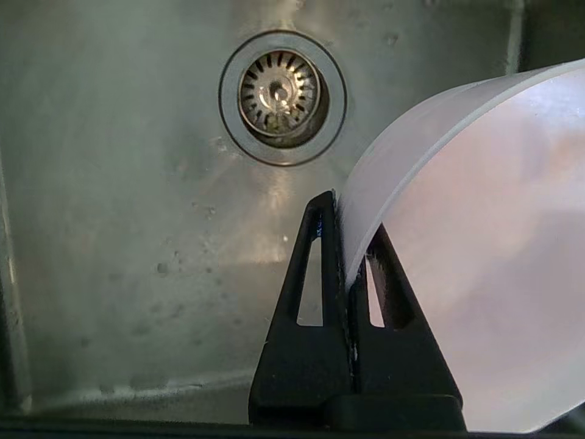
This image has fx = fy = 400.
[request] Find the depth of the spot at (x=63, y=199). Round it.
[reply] 33 centimeters
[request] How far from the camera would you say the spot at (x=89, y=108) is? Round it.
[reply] 32 centimeters
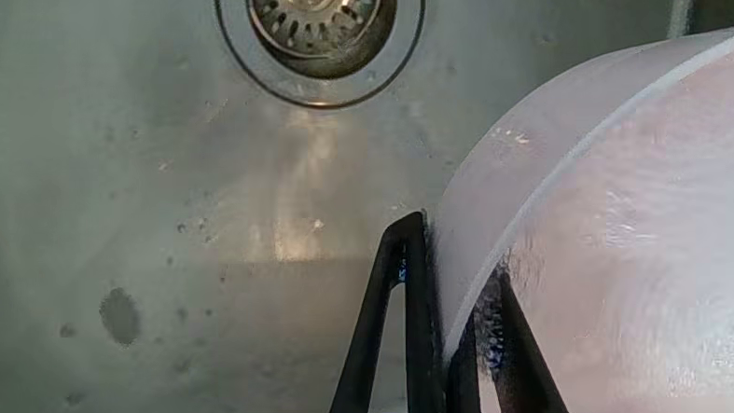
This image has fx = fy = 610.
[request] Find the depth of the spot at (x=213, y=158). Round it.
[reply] 34 centimeters
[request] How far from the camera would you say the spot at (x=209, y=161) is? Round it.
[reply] 34 centimeters
